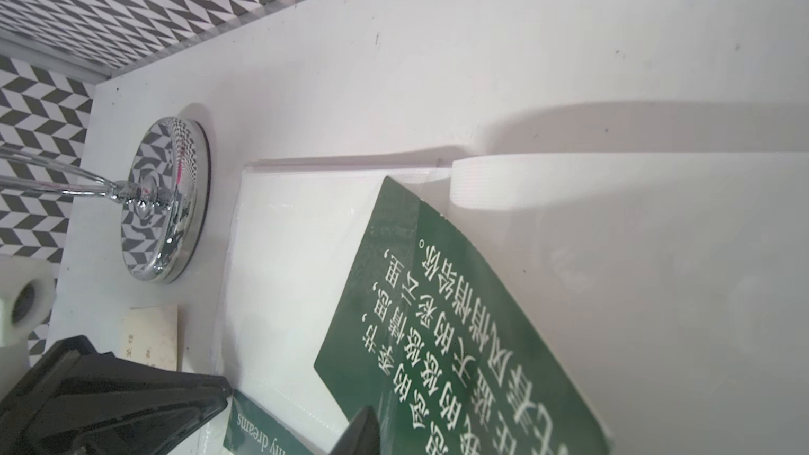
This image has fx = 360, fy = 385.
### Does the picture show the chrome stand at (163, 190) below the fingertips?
No.

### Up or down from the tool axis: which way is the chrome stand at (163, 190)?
Move down.

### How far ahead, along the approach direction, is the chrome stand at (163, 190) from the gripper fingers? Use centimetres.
Close to 23.2 cm.

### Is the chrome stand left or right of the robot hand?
That's left.

